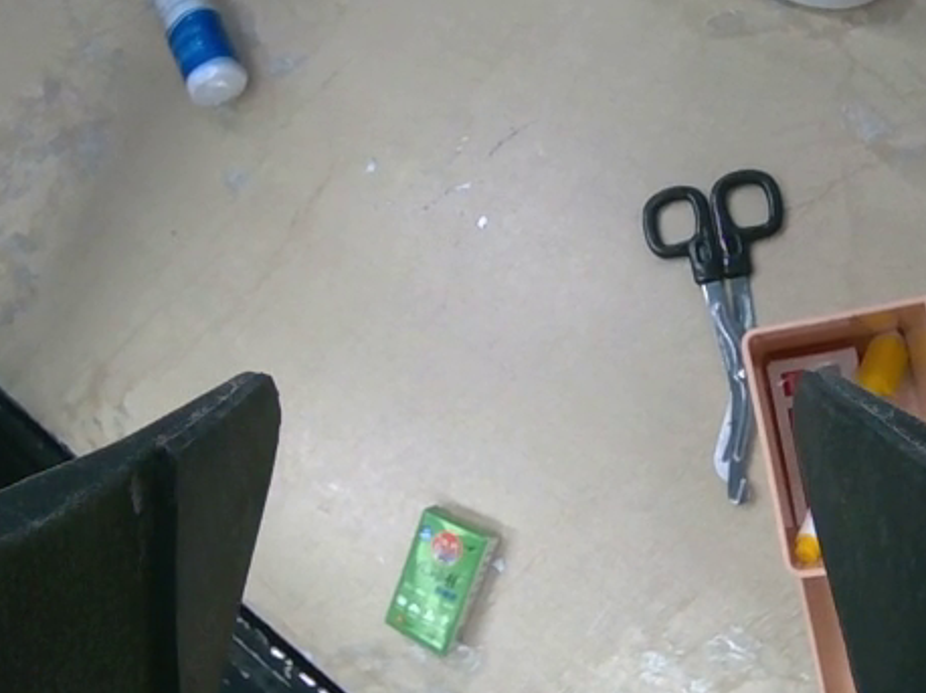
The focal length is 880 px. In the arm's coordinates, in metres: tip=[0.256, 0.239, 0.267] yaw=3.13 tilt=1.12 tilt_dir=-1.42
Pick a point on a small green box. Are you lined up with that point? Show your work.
Small green box: at (453, 546)
Where the gripper would land if lowered straight down: (720, 437)
Offset right in the picture ≈ -0.120 m
Offset up in the picture ≈ -0.049 m
Picture right, in the arm's axes = (cos(yaw), sin(yaw)) = (cos(3.13), sin(3.13)) = (-1.000, 0.012)
Picture up, in the arm's axes = (-sin(yaw), cos(yaw)) = (-0.012, -1.000)
Move = offset right × picture right + offset up × picture up = -0.120 × (-1.000, 0.012) + (-0.049) × (-0.012, -1.000) = (0.121, 0.048) m
New position = tip + move = (0.256, 0.239) + (0.121, 0.048) = (0.377, 0.287) m
Length of the move = √(0.121² + 0.048²) = 0.130 m
Lined up (within 0.02 m)? 0.130 ≥ 0.02, so no
